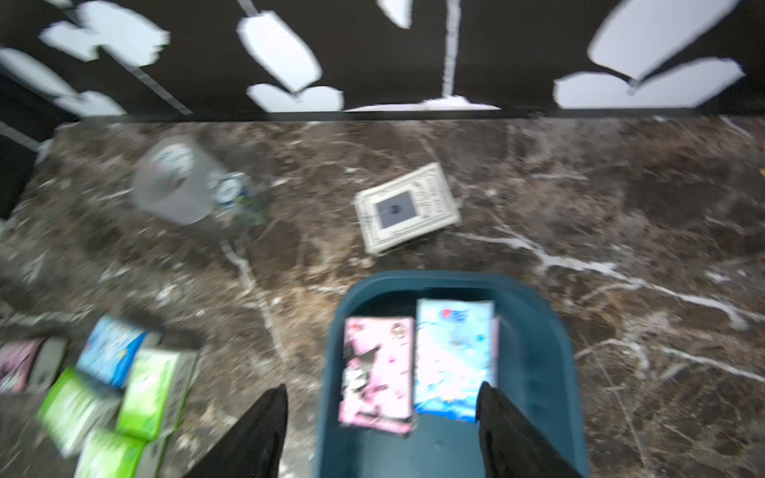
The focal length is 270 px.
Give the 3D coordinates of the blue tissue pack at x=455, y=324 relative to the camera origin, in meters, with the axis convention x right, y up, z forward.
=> [0.056, -0.054, 0.195]
